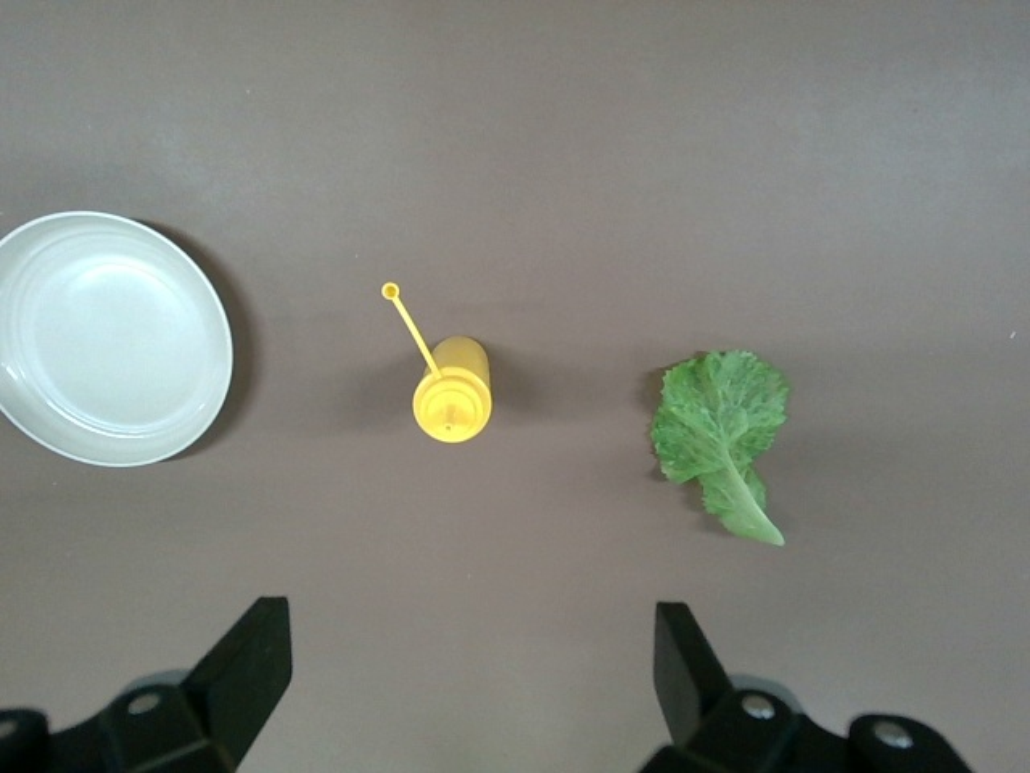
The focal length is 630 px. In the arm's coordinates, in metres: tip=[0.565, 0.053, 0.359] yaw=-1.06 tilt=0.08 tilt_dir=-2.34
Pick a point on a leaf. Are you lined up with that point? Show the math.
Leaf: pixel (721, 435)
Spot straight below the gripper: (489, 419)
Error right in the image: about 0.187 m
Error up in the image: about -0.046 m
Image right, in the arm's axes = (cos(yaw), sin(yaw)) = (cos(-1.06), sin(-1.06)) = (0.489, -0.872)
Image up, in the arm's axes = (-sin(yaw), cos(yaw)) = (0.872, 0.489)
Move = error right * image right + error up * image up = 0.187 * (0.489, -0.872) + (-0.046) * (0.872, 0.489) = (0.051, -0.186) m
Goal = tip + move = (0.565, 0.053) + (0.051, -0.186) = (0.616, -0.133) m
Length of the move = sqrt(0.051^2 + (-0.186)^2) = 0.193 m
Lined up (within 0.02 m)? 0.193 >= 0.02, so no
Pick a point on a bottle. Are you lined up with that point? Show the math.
Bottle: pixel (449, 390)
Spot straight below the gripper: (489, 419)
Error right in the image: about -0.022 m
Error up in the image: about 0.019 m
Image right, in the arm's axes = (cos(yaw), sin(yaw)) = (cos(-1.06), sin(-1.06)) = (0.489, -0.872)
Image up, in the arm's axes = (-sin(yaw), cos(yaw)) = (0.872, 0.489)
Move = error right * image right + error up * image up = -0.022 * (0.489, -0.872) + 0.019 * (0.872, 0.489) = (0.006, 0.028) m
Goal = tip + move = (0.565, 0.053) + (0.006, 0.028) = (0.571, 0.081) m
Length of the move = sqrt(0.006^2 + 0.028^2) = 0.029 m
Lined up (within 0.02 m)? 0.029 >= 0.02, so no
